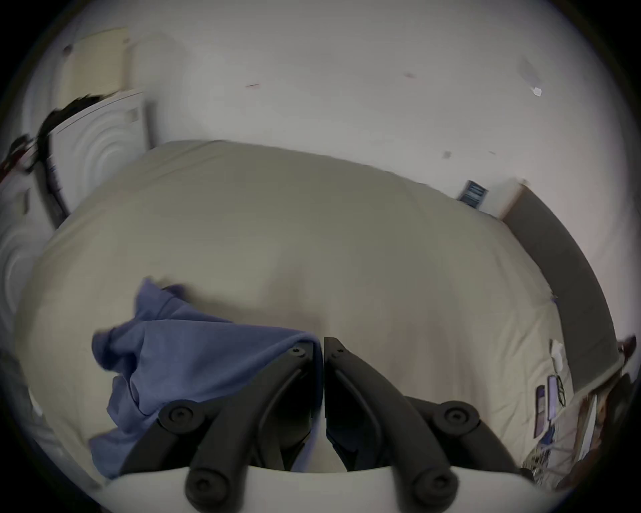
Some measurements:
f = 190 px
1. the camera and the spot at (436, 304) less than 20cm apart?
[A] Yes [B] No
B
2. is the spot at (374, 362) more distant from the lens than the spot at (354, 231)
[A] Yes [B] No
B
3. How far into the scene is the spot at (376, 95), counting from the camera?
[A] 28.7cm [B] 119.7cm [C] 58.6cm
C
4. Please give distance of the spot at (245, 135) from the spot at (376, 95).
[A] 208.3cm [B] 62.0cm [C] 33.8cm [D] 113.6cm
B
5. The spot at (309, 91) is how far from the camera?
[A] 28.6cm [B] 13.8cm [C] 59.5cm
C
